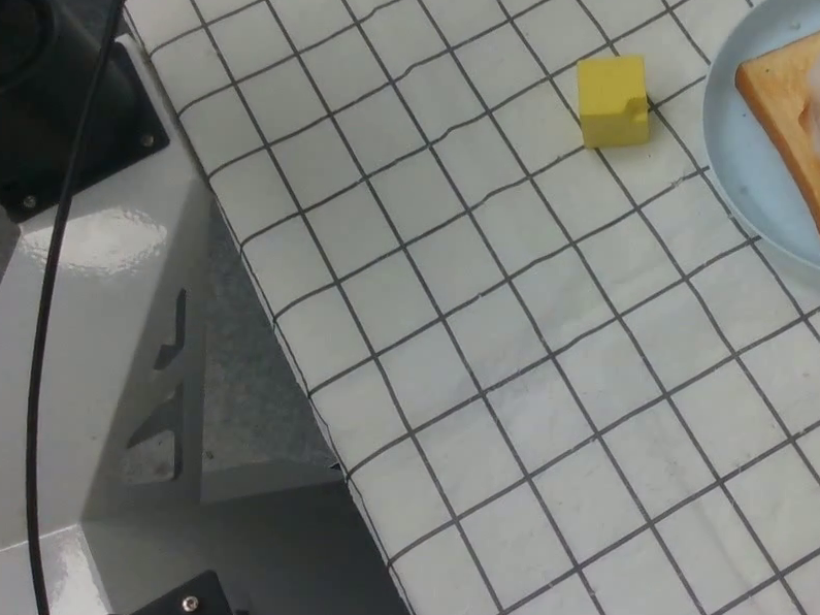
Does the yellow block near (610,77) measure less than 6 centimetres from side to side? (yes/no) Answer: yes
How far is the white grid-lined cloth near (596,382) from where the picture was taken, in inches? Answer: 18.4 inches
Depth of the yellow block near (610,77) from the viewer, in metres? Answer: 0.490 metres
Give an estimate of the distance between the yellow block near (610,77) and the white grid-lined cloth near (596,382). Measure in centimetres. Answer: 15.9 centimetres
